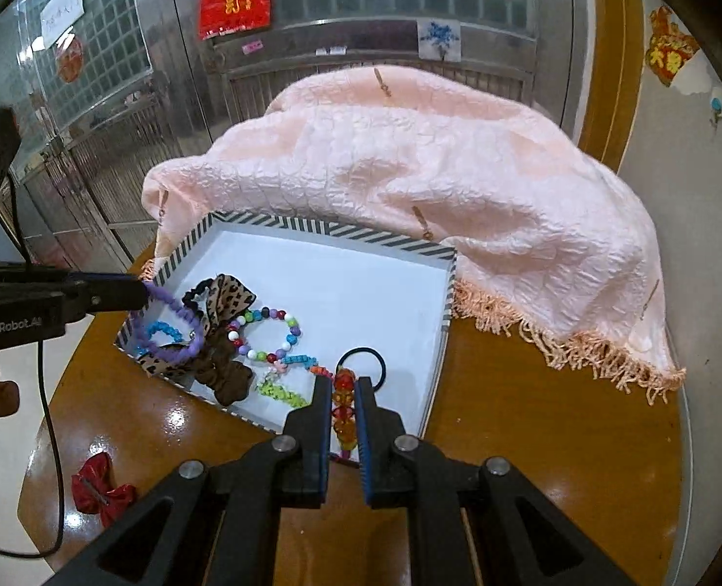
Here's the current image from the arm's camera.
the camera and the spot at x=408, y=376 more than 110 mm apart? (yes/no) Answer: Yes
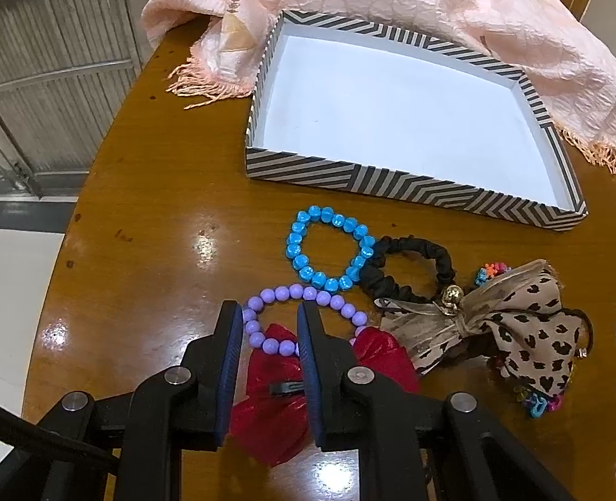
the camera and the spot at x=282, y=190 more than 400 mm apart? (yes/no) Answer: No
